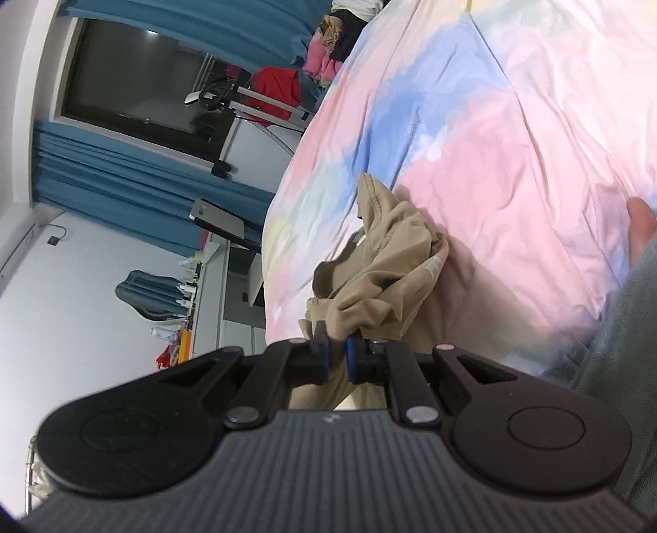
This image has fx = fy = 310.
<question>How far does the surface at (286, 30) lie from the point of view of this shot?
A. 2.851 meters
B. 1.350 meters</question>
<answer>B</answer>
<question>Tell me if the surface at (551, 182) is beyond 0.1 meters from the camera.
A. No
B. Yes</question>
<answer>B</answer>
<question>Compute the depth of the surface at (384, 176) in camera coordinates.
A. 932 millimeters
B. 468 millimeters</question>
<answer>B</answer>
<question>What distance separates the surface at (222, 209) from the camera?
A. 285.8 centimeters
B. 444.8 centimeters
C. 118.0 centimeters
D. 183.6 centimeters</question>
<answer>D</answer>
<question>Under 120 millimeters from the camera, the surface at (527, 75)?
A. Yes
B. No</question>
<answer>B</answer>
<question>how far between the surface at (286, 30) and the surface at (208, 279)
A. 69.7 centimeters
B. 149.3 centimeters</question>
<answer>B</answer>
